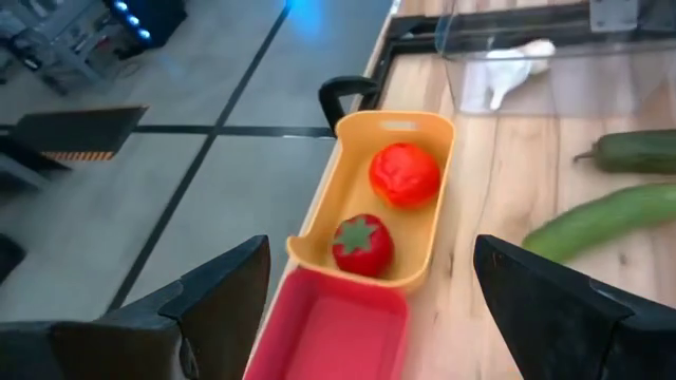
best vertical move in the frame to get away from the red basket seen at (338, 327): up
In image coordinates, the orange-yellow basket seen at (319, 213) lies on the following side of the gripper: left.
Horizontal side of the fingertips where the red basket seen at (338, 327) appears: left
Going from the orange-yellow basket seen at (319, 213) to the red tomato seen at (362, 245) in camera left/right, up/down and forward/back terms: 4.7 cm to the right, 2.8 cm down and 5.6 cm back.
